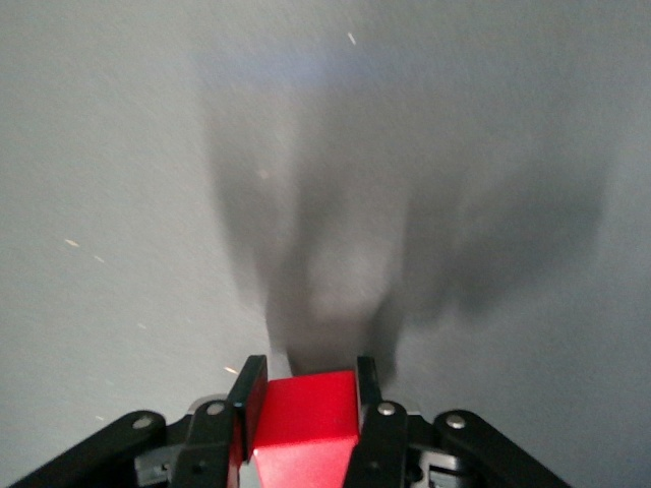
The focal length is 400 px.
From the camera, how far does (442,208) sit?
0.458 feet

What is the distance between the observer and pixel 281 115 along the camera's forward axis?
0.133 meters

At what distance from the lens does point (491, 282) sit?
0.148m

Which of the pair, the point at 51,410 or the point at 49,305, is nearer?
the point at 49,305

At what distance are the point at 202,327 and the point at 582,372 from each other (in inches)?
6.24

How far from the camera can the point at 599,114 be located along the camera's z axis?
0.123m

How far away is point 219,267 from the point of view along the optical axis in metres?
0.157

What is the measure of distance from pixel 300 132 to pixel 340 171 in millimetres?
19

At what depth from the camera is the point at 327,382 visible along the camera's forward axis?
0.140 m

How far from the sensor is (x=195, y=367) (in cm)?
17.8

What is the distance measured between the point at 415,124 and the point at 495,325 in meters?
0.085

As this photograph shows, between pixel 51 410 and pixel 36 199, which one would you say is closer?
pixel 36 199

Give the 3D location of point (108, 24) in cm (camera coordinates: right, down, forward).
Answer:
(-7.1, -7.1, 12.6)

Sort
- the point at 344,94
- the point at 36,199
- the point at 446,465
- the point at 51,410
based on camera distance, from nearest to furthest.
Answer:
the point at 446,465, the point at 344,94, the point at 36,199, the point at 51,410

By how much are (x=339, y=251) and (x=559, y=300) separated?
8.6 cm

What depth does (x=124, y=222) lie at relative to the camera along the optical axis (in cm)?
15.4

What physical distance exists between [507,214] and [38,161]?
0.572ft

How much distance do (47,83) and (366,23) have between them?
112 mm

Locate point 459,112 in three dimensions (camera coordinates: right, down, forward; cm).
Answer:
(4.3, -4.3, 12.7)

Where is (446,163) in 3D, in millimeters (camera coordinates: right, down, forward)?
(40, -28, 134)

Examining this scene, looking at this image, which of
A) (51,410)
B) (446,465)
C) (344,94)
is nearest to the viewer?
(446,465)

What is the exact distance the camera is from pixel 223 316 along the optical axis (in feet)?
0.544

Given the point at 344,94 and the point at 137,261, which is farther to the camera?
the point at 137,261
